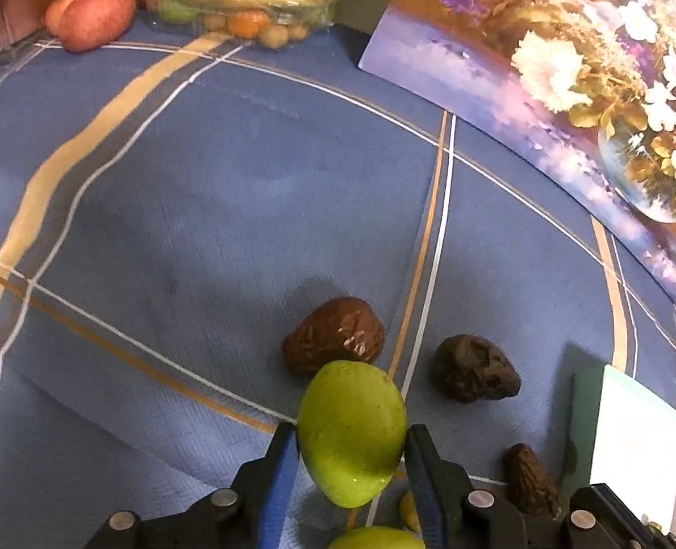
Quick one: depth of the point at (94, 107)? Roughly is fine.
approximately 0.18 m
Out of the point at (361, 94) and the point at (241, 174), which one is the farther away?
the point at (361, 94)
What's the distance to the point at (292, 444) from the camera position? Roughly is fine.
approximately 0.10 m
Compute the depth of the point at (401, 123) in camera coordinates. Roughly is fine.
approximately 0.25 m
